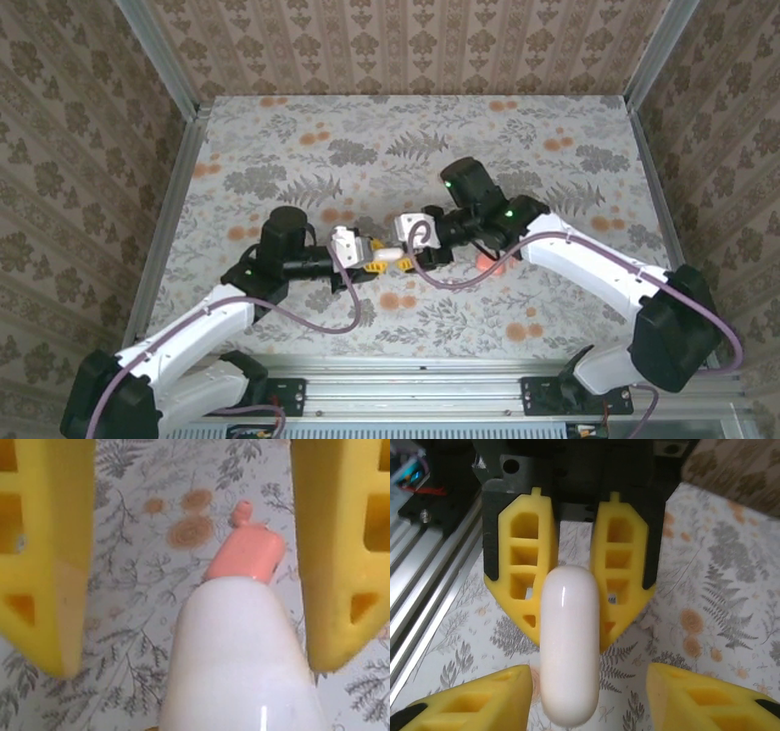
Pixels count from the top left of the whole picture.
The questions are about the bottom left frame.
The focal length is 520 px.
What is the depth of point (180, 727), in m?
0.06
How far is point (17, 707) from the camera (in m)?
0.34
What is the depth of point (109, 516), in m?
0.46
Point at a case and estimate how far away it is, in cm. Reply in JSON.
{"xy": [239, 713], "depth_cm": 5.9}
